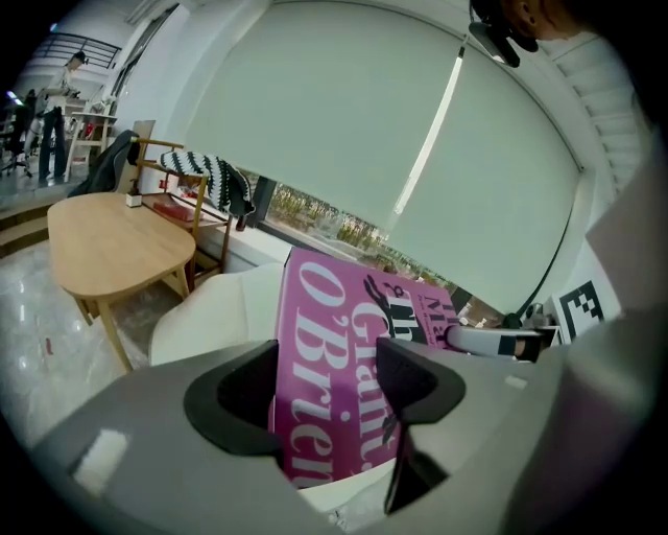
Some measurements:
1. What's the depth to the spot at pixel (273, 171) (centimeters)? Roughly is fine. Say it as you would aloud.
Eighty-six centimetres
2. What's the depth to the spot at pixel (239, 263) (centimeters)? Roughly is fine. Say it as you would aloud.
Eighty-eight centimetres
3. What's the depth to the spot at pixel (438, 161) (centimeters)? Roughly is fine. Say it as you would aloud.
Seventy centimetres
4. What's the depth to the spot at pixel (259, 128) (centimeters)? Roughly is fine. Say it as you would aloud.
Seventy-eight centimetres
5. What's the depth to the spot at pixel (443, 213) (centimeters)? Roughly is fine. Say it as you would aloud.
Seventy-nine centimetres
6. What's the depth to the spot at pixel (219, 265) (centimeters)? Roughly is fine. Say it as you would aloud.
Eighty-eight centimetres
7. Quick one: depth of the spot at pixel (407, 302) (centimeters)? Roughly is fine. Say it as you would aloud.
Twelve centimetres
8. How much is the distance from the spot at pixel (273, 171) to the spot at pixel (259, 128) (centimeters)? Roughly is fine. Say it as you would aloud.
Thirty-four centimetres
